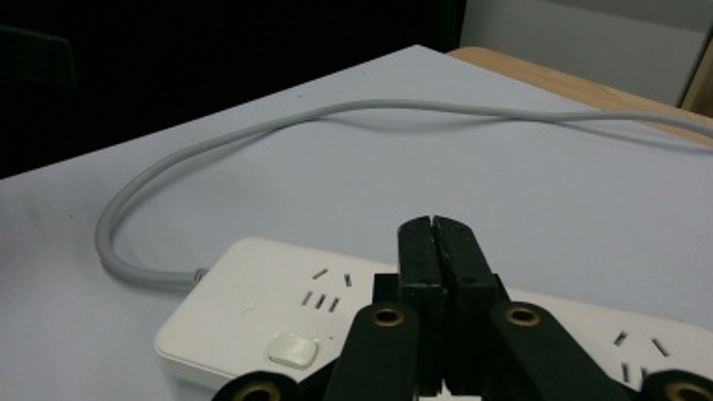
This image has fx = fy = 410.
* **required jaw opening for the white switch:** 1.2 cm
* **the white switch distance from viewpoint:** 15.4 cm
